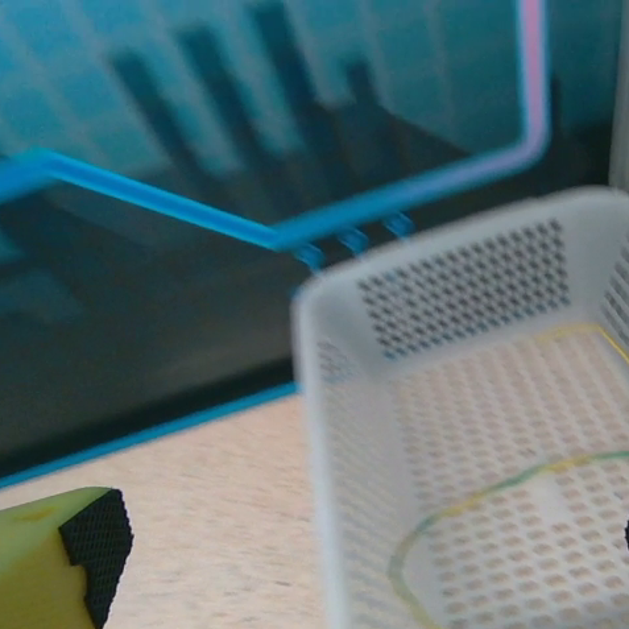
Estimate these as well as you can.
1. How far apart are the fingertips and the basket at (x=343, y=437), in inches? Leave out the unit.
9.5
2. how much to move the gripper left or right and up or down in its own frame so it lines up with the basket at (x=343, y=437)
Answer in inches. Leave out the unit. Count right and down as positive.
[-0.8, 5.5]
